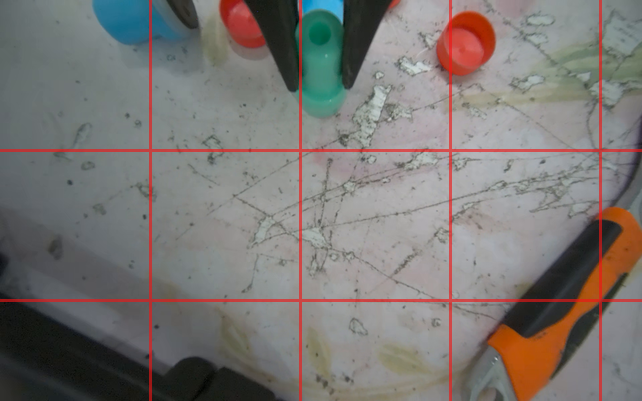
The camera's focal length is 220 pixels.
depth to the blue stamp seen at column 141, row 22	96 mm
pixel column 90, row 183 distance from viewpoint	110 mm
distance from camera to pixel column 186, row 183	112 mm
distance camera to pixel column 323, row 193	115 mm
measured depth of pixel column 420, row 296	117 mm
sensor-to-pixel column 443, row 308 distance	117 mm
